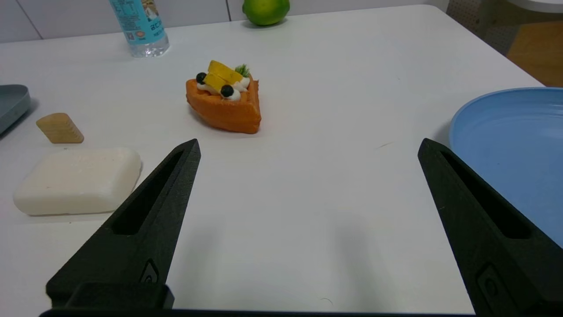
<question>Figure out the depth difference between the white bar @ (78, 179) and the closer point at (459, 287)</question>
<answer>5.8 centimetres.</answer>
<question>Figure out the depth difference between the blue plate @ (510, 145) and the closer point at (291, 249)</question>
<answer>5.4 centimetres.</answer>
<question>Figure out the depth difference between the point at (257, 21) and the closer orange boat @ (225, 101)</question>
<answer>23.2 centimetres.</answer>
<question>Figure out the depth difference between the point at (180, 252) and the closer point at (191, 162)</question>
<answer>10.0 centimetres.</answer>
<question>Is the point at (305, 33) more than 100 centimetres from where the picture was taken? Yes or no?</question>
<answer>No.</answer>
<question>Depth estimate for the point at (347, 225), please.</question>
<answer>21.5 centimetres.</answer>
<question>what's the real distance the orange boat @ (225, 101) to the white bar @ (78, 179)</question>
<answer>14.4 centimetres.</answer>
